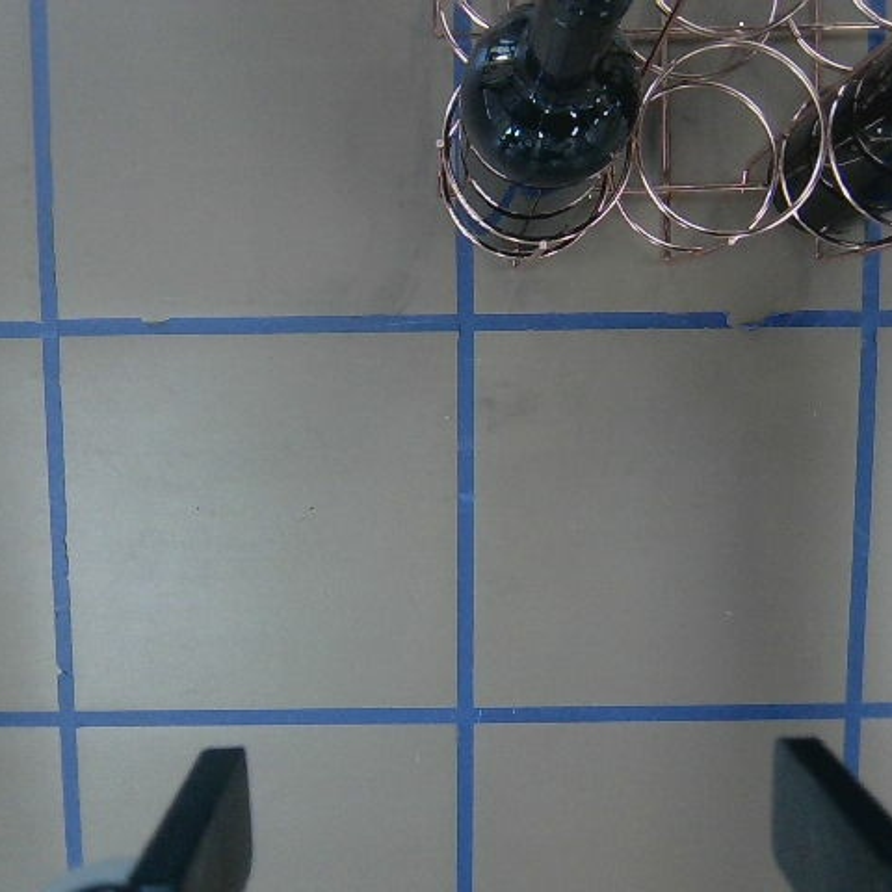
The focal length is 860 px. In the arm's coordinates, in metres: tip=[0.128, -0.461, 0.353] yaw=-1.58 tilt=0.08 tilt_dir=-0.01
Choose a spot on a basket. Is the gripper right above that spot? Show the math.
Basket: at (697, 151)
Spot straight below the gripper: (463, 520)
Offset right in the image ≈ 0.141 m
Offset up in the image ≈ 0.212 m
Image right, in the arm's axes = (cos(yaw), sin(yaw)) = (cos(-1.58), sin(-1.58)) = (-0.009, -1.000)
Image up, in the arm's axes = (-sin(yaw), cos(yaw)) = (1.000, -0.009)
Move = offset right × image right + offset up × image up = 0.141 × (-0.009, -1.000) + 0.212 × (1.000, -0.009) = (0.211, -0.143) m
Goal = tip + move = (0.128, -0.461) + (0.211, -0.143) = (0.339, -0.604) m
Distance to move = √(0.211² + (-0.143)²) = 0.255 m
Lined up (within 0.02 m)? 0.255 ≥ 0.02, so no
